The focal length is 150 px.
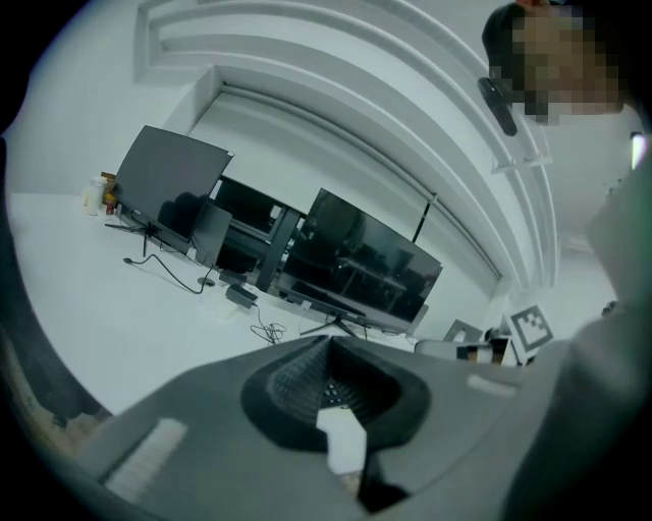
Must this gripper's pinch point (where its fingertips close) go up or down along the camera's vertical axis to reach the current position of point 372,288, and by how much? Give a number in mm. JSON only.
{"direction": "down", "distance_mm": 54}

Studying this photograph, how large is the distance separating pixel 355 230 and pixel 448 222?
3.790ft

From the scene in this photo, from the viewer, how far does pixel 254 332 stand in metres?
0.39

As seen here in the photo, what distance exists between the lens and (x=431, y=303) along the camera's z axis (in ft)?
3.94

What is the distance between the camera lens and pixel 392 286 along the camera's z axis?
57.4 centimetres

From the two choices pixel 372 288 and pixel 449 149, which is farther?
pixel 449 149

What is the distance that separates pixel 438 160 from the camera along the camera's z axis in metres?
0.78

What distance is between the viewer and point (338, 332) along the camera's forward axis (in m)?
0.61

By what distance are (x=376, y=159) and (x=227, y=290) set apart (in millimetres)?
1114

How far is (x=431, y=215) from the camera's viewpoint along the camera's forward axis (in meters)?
1.07

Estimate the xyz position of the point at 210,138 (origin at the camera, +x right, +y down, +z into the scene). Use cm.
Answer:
(-75.2, -77.1, 67.5)

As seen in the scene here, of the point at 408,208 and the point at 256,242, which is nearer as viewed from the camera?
the point at 256,242

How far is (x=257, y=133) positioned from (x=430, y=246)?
4.841ft

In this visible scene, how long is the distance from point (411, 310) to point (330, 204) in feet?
1.84

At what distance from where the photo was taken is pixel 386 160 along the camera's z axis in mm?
890

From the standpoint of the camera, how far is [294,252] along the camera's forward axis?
1.595 ft

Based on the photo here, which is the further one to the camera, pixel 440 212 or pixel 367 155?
pixel 440 212

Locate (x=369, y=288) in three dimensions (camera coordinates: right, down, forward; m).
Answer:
(0.150, 0.107, 0.557)

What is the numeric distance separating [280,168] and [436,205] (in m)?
1.16

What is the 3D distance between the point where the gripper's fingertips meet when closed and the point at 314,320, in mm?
552

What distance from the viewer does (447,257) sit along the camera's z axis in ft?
3.84

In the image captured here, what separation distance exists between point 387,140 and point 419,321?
44.55 inches

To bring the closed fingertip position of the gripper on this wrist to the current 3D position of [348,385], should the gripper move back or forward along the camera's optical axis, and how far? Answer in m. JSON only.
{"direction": "back", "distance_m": 0.028}

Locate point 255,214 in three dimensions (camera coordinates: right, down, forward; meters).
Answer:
(-0.468, -0.291, 0.899)

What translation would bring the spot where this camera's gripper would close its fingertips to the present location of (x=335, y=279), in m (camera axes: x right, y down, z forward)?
(0.015, 0.014, 0.416)

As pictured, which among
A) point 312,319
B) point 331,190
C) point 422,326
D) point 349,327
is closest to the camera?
point 312,319

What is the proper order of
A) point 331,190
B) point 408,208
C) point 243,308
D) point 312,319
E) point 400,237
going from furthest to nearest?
point 408,208, point 331,190, point 312,319, point 400,237, point 243,308
